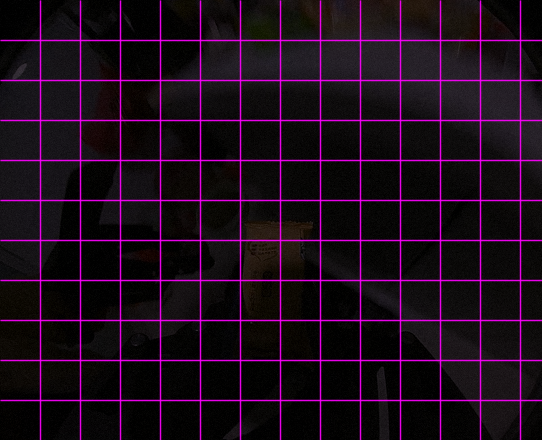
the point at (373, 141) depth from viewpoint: 0.118 meters
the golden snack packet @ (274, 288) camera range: 0.111 meters
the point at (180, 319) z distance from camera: 0.996 meters
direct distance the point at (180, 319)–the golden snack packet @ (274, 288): 1.107 meters
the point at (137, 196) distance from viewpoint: 1.129 meters
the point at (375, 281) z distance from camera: 0.630 meters
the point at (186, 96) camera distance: 0.198 meters
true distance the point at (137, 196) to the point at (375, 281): 1.378 meters
